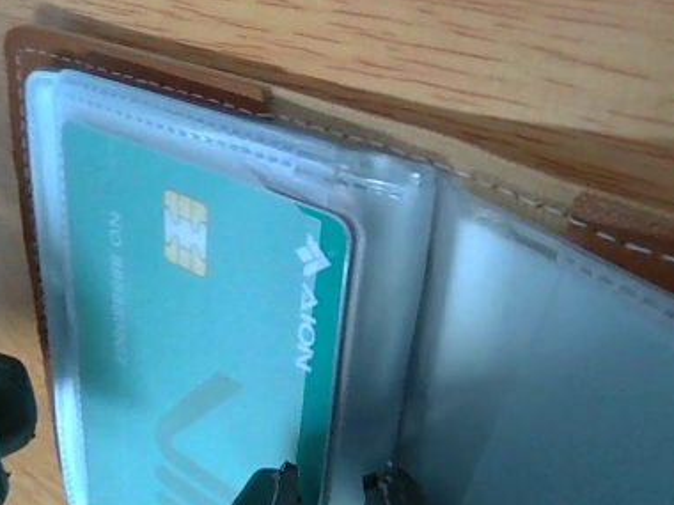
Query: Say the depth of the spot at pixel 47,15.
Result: 11.9 centimeters
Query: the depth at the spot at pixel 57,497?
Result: 17.5 centimeters
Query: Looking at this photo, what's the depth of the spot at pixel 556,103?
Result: 7.1 centimeters
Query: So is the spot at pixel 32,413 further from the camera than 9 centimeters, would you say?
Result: Yes
